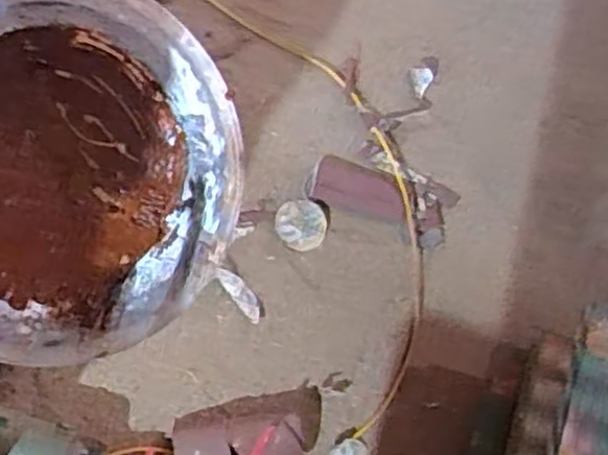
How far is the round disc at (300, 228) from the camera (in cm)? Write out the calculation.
Opposite edges: (273, 225), (328, 225)
True span ≈ 9.1 cm
Apparent span = 328 - 273 = 55 px
Focal length ≈ 750 px
Distance from the camera = focal length * true span / apparent span = 750 * 9.1 / 55 = 124.1 cm
